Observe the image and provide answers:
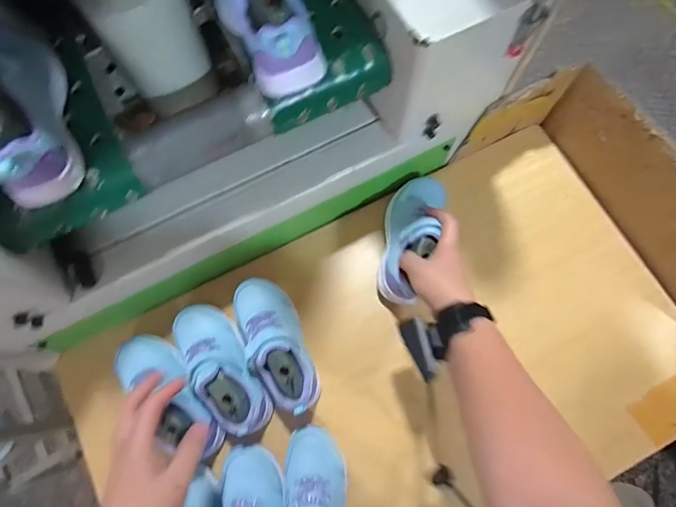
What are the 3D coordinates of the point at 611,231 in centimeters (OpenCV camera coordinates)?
(40.6, -3.3, 63.0)

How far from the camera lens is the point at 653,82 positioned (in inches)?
63.99

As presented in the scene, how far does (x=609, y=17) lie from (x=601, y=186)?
1.770 metres

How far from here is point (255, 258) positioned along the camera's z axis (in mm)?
622

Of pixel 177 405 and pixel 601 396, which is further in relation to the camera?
pixel 601 396

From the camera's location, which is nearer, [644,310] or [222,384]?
[222,384]

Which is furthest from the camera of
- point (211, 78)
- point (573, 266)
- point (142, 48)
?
point (573, 266)

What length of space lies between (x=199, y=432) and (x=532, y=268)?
491 mm

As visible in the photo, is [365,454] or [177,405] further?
[365,454]

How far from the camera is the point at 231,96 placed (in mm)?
425

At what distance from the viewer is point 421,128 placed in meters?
0.517

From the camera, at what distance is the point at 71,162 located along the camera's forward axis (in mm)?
374

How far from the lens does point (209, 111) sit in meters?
0.424

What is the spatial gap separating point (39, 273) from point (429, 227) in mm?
443

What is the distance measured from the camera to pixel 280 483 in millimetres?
515

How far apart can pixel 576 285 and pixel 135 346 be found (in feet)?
1.998

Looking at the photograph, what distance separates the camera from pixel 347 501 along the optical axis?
53.8 centimetres

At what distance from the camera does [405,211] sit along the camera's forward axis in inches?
23.51

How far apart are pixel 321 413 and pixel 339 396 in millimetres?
33

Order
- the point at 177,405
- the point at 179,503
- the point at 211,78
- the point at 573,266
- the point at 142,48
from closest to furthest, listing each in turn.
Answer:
the point at 179,503 < the point at 142,48 < the point at 177,405 < the point at 211,78 < the point at 573,266

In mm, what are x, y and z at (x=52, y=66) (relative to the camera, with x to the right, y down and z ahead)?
(-274, -180, 403)

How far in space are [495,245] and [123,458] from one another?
21.33 inches

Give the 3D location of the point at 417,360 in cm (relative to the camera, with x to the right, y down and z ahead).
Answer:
(9.0, 12.0, 47.4)
